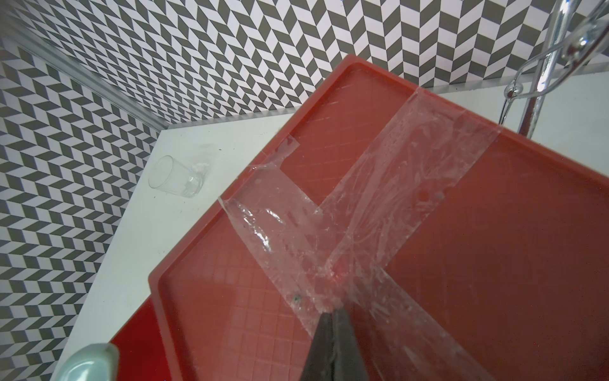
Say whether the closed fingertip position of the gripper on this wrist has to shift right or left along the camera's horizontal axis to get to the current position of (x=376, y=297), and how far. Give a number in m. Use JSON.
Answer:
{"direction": "right", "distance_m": 0.022}

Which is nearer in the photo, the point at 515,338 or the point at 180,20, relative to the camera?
the point at 515,338

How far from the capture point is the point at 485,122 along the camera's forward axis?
10.3 cm

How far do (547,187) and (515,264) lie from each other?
0.114 ft

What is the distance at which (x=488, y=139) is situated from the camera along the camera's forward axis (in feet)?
0.331

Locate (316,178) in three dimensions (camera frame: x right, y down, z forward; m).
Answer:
(0.004, -0.010, 0.126)

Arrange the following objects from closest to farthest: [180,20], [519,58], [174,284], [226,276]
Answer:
[226,276] → [174,284] → [519,58] → [180,20]

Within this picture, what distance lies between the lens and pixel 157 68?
535 millimetres

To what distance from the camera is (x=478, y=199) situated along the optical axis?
0.093 metres

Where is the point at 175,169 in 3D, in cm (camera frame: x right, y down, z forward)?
(-32.1, -5.8, 50.9)

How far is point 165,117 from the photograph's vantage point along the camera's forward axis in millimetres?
737

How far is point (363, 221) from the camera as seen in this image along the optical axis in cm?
10.2

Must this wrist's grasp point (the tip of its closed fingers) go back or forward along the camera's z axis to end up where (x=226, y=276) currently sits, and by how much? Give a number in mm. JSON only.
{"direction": "forward", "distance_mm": 24}

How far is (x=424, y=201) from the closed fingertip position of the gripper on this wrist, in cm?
6.9

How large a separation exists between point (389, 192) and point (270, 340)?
85 millimetres

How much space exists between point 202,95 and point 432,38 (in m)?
0.552

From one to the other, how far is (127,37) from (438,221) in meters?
0.681

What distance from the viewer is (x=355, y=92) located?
0.140 meters

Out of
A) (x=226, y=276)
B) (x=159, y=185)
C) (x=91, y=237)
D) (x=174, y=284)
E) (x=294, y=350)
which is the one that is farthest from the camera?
(x=91, y=237)

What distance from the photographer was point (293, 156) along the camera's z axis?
13.9 centimetres

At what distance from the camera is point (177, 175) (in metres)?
0.512

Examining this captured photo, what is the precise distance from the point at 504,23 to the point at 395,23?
139 millimetres

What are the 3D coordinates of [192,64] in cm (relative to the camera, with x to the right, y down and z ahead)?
(-27.3, -28.5, 49.5)

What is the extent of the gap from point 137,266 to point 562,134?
2.891 ft

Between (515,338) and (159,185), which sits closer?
(515,338)

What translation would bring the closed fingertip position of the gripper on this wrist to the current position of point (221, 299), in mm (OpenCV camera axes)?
(-53, 1, 21)
